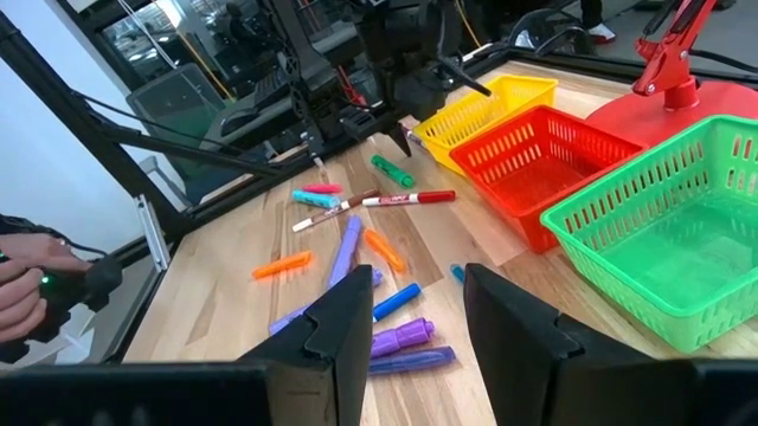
Is the thick purple marker at x=411, y=335 a place that the green marker at x=404, y=179 reaches by moving closer to the camera or farther from the camera? Return JSON. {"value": "closer"}
In the image, is the green marker at x=404, y=179 up or down from the thick purple marker at x=411, y=335? Return JSON. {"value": "up"}
